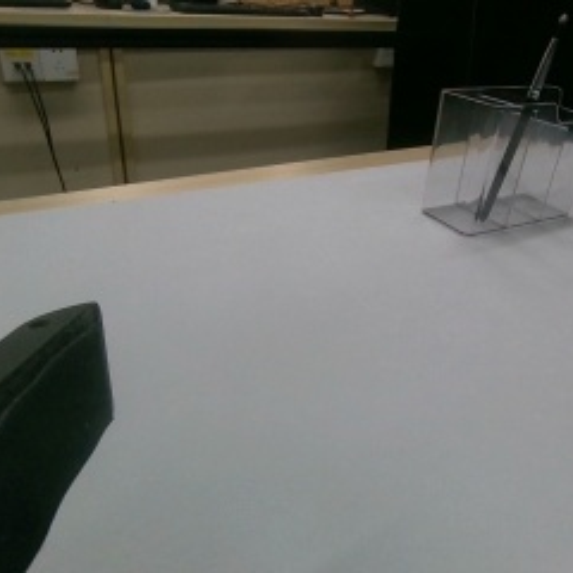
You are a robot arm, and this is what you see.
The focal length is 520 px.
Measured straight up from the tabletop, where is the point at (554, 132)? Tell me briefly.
It's 3.1 inches up.
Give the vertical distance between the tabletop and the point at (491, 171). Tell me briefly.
Its height is 2.1 inches.
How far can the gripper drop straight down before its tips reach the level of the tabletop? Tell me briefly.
The drop is 3.9 inches.
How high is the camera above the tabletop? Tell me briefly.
The camera is at 6.4 inches.
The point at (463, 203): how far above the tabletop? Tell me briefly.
Its height is 0.9 inches.
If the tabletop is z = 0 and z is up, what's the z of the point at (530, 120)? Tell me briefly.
Its height is 3.5 inches.
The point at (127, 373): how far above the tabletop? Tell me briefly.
Its height is 0.0 inches.
